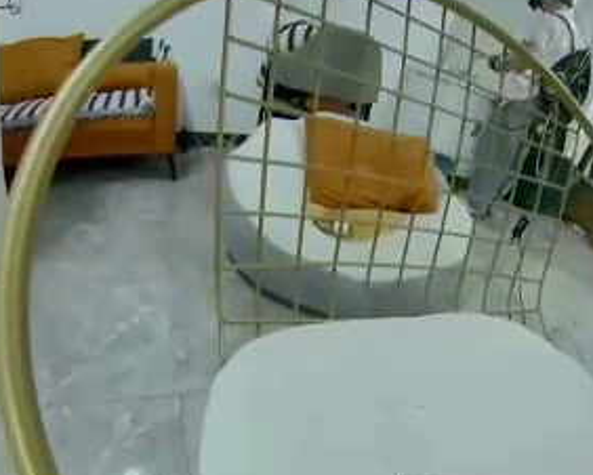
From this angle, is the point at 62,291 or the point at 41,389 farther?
the point at 62,291

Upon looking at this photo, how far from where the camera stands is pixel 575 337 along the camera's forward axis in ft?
4.168

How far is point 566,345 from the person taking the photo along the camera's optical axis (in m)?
1.189

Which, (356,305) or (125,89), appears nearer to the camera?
(356,305)

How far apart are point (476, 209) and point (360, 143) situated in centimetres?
148.2

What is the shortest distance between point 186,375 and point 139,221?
0.767 m

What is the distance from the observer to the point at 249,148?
1.124m

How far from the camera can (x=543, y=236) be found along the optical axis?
2.378m

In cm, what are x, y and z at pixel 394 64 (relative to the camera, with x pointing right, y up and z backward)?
(70.4, 129.5, -229.2)

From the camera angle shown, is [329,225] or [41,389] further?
[329,225]

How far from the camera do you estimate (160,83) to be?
1.328 meters

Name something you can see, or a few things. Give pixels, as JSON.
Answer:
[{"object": "cushion", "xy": [411, 452]}]

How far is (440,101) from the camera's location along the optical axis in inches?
82.36

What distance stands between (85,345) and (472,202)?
8.343ft

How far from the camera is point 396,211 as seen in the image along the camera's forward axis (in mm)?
1207

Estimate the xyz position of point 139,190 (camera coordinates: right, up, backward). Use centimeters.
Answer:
(-73.6, 25.2, -145.9)

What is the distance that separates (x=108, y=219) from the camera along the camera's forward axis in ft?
3.968

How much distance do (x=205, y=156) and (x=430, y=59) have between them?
182.7cm
